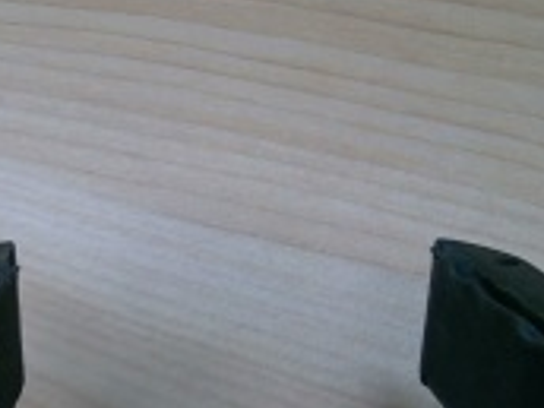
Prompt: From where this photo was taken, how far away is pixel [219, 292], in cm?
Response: 12.5

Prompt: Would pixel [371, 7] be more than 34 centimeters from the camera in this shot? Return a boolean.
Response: false

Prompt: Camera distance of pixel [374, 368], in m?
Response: 0.119

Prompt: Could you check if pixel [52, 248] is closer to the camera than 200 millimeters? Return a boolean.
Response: true

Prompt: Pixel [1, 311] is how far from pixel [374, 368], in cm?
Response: 6.4

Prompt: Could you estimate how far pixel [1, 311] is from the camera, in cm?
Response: 8.1

